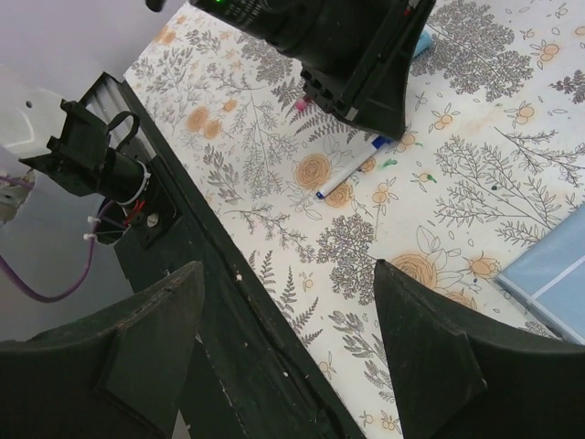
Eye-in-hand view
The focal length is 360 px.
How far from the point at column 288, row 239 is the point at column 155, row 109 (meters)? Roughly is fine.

Just about 0.34 m.

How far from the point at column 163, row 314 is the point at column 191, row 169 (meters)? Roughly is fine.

Just about 0.39 m.

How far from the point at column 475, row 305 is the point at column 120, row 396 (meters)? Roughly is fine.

Just about 0.25 m.

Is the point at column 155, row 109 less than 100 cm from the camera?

Yes.

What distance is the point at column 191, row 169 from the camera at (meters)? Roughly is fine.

I'd say 0.47 m.

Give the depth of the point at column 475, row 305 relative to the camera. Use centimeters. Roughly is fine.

Somewhere near 26 cm.

